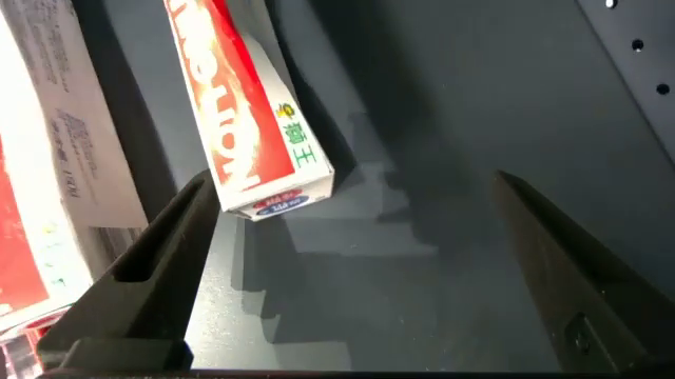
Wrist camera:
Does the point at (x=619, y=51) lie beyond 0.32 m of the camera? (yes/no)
no
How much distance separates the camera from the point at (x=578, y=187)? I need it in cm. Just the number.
18.8
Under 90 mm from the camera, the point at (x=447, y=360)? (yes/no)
no
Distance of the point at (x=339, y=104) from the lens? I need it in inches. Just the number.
7.0
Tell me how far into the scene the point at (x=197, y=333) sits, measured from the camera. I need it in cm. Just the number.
14.8
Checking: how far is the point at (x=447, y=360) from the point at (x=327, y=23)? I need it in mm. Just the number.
182
